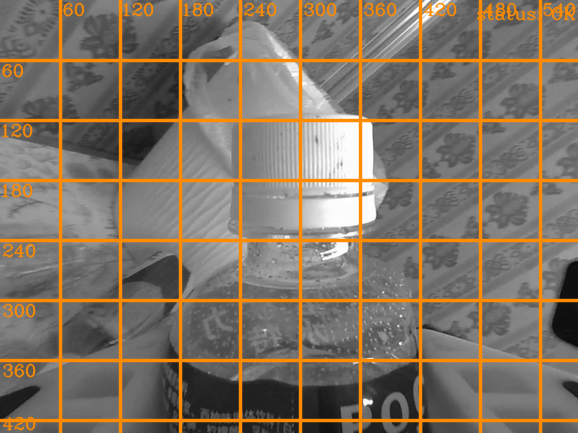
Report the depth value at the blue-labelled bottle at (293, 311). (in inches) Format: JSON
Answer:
{"result_in": 2.8}
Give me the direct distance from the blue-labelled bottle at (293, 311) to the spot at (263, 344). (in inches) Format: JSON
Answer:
{"result_in": 0.4}
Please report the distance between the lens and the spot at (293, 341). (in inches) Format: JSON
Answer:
{"result_in": 2.5}
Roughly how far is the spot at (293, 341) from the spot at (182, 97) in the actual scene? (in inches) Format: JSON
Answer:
{"result_in": 22.5}
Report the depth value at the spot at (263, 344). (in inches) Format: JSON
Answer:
{"result_in": 2.5}
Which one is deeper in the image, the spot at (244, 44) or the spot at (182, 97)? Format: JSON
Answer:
{"result": "spot at (182, 97)"}
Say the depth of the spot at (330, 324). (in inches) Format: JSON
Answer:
{"result_in": 2.7}
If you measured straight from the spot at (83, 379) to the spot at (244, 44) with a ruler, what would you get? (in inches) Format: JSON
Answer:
{"result_in": 12.7}
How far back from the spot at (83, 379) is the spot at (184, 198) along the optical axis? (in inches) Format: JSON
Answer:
{"result_in": 13.3}
